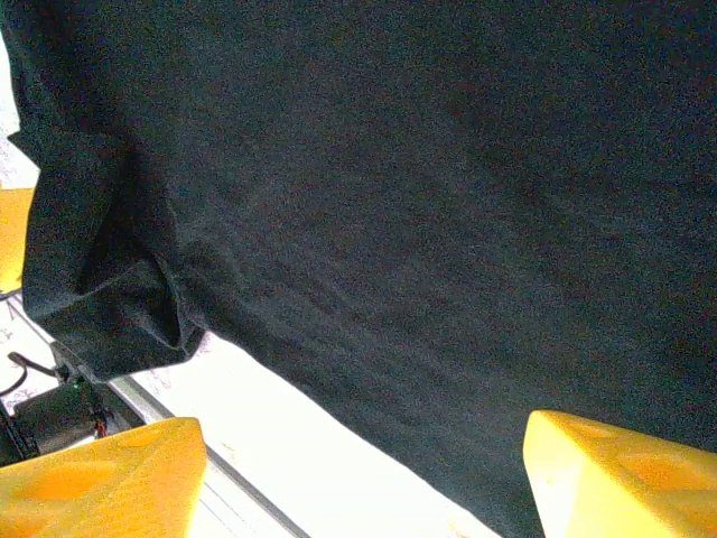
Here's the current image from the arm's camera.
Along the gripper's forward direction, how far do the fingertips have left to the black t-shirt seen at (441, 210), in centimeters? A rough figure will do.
6 cm
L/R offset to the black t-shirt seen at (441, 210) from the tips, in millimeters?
23 mm to the right
